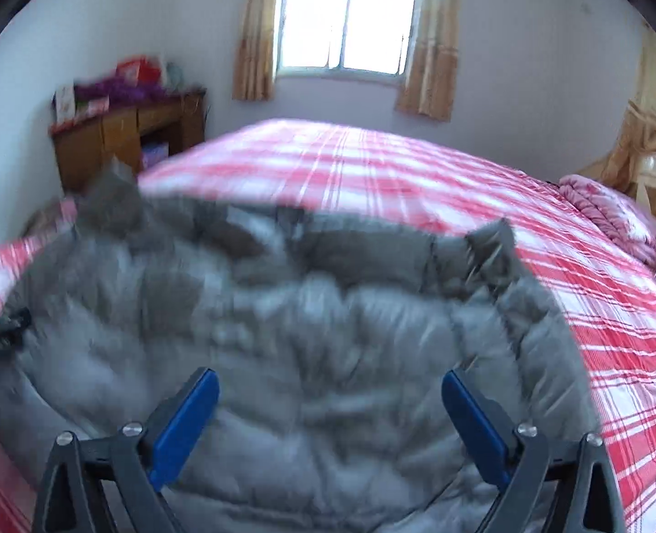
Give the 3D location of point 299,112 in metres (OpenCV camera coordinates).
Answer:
(-0.208, -1.183, 1.892)

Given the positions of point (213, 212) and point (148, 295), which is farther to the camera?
point (213, 212)

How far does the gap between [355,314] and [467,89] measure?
7.099 ft

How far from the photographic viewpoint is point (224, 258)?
9.43 inches

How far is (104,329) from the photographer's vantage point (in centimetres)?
15.1

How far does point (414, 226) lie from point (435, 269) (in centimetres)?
14.3

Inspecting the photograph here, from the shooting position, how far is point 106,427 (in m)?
0.10

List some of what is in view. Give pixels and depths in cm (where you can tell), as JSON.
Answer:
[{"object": "pink blanket", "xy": [610, 208]}, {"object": "red plaid bed", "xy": [381, 172], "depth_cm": 58.1}]

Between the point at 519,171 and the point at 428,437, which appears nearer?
the point at 428,437

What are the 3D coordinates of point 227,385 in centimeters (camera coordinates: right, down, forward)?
(-5.9, 6.8, 14.5)

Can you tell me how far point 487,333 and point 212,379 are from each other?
0.19 meters

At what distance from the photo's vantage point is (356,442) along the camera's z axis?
0.12 m

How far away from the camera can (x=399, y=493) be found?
0.10 m

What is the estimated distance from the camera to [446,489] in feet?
0.33

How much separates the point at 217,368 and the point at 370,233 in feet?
0.59

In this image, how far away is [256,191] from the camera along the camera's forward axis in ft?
1.41

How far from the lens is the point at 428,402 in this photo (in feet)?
0.47

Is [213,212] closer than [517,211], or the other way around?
[213,212]
